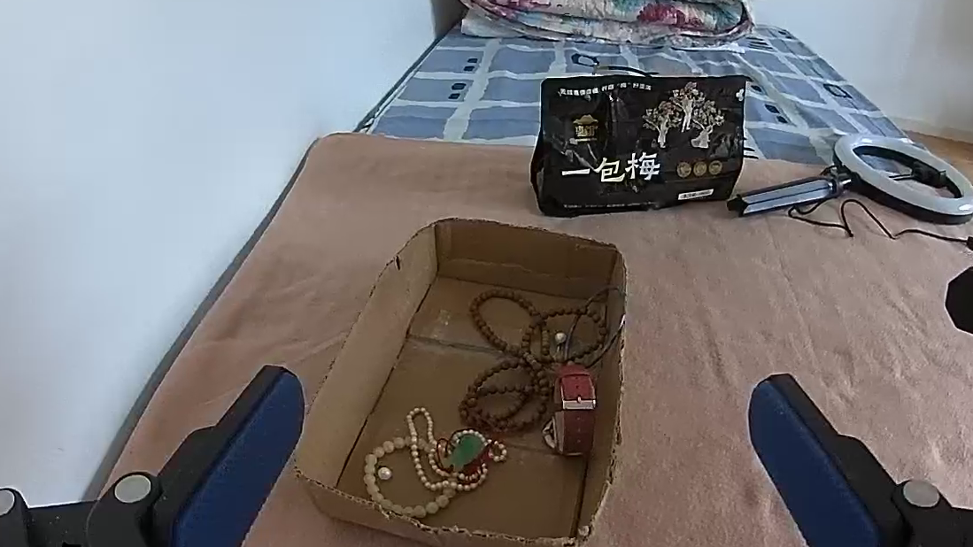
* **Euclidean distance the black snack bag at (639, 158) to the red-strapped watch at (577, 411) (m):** 0.331
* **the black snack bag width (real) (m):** 0.148
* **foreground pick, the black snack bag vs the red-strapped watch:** red-strapped watch
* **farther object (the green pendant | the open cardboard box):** open cardboard box
